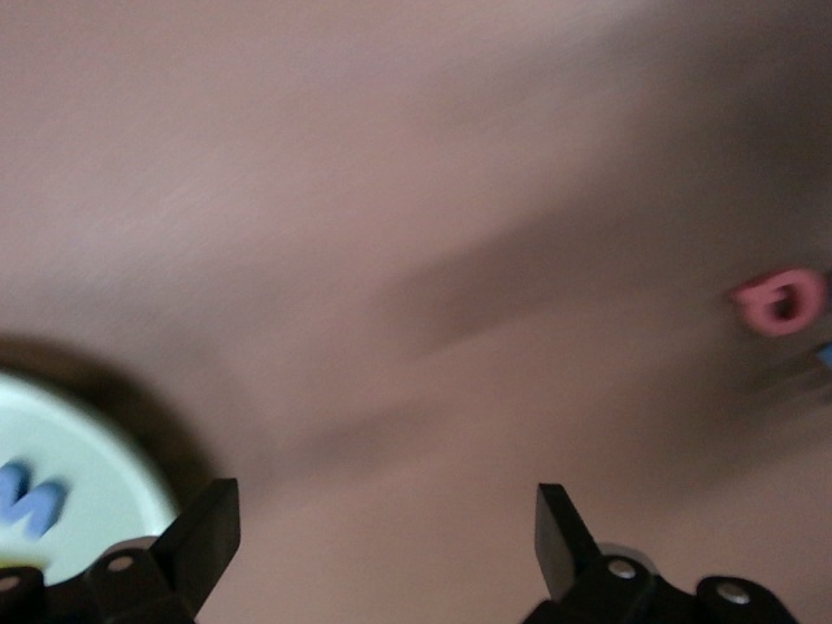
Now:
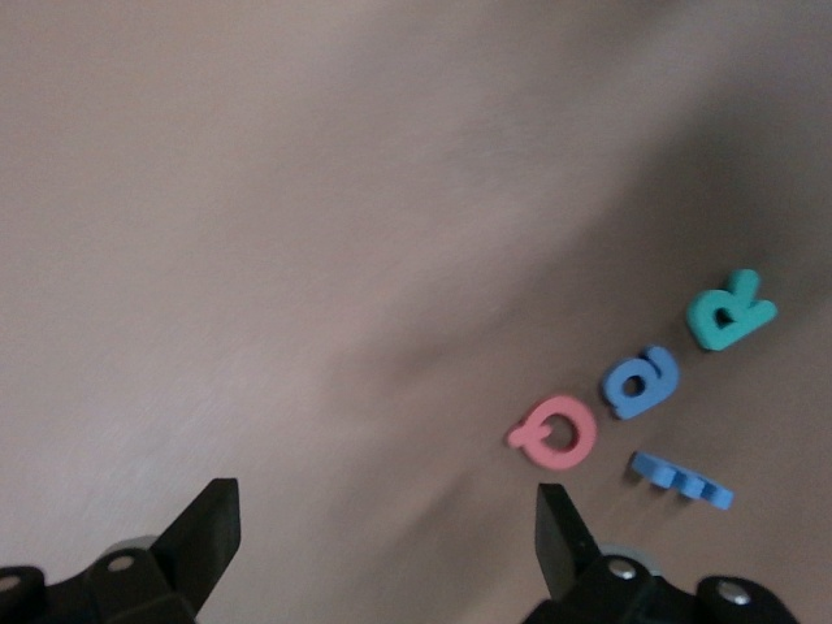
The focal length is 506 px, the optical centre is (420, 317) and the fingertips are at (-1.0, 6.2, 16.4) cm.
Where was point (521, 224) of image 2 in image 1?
out of view
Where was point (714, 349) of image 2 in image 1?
out of view
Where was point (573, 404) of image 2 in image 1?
[811, 281]
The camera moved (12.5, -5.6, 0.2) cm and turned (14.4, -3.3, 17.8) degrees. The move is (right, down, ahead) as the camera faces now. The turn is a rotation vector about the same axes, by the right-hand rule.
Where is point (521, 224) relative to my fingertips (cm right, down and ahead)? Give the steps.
In image 1: out of view, so can't triangulate
Estimated depth ≈ 22.4 cm
Right of the camera = (x - centre x) · depth / focal length = (521 - 420) · 22.4 / 506 = 4.5 cm
Down from the camera = (y - centre y) · depth / focal length = (224 - 317) · 22.4 / 506 = -4.1 cm
Offset = (right, down, depth) - fingertips = (4.5, -4.1, 22.4) - (-1.0, 6.2, 16.4) = (5.5, -10.3, 6.0) cm
Is that point where the fingertips would close? no
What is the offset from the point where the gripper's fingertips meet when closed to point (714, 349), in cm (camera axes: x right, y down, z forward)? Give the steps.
In image 1: out of view, so can't triangulate
Estimated depth ≈ 22.4 cm
Right of the camera ≈ 13.2 cm
Down from the camera ≈ 1.4 cm
Offset = (right, down, depth) - fingertips = (13.2, 1.4, 22.4) - (-1.0, 6.2, 16.4) = (14.2, -4.8, 6.0) cm
Is that point where the fingertips would close? no
